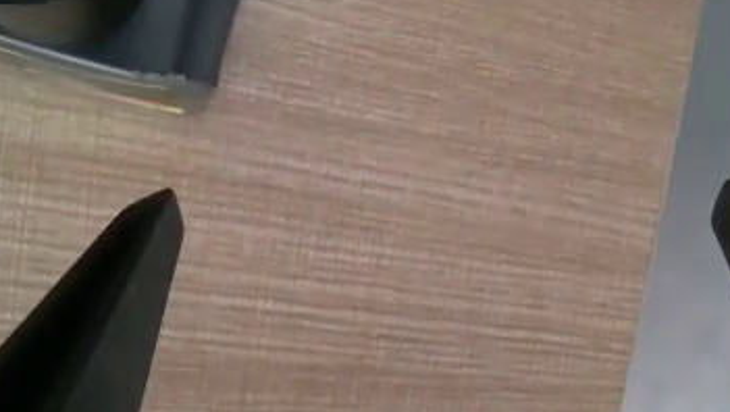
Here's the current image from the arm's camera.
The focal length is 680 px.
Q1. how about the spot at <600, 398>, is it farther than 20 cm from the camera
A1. Yes

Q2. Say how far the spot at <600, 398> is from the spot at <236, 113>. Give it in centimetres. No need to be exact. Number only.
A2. 19

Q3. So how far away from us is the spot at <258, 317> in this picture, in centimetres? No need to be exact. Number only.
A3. 24

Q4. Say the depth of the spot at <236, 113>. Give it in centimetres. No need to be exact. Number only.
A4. 24

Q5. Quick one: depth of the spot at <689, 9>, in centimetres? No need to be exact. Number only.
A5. 28

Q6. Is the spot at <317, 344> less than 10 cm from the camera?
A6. No

